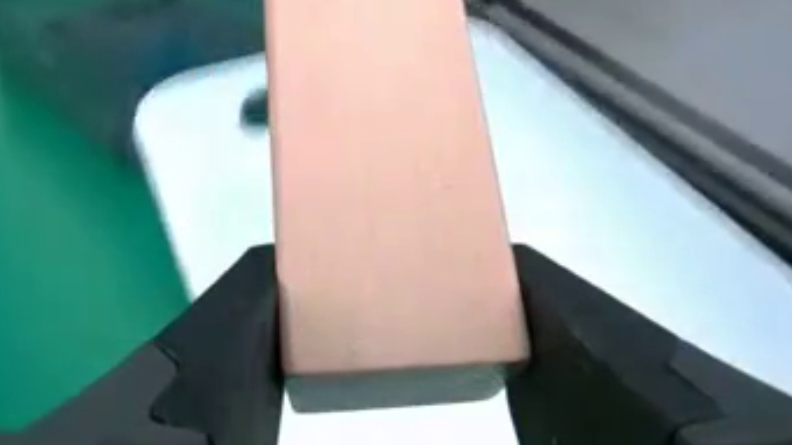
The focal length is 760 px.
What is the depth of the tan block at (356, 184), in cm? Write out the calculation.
Actual span ~ 3.3 cm
Edges: (273, 191), (496, 174)
Span in the image = sqrt((496 - 273)**2 + (191 - 174)**2) = 224 px
Distance = focal length * actual span / span in the image = 760 * 3.3 / 224 = 11.2 cm
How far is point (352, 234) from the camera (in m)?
0.105
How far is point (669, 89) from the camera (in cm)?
186.9
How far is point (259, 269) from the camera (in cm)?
9.6
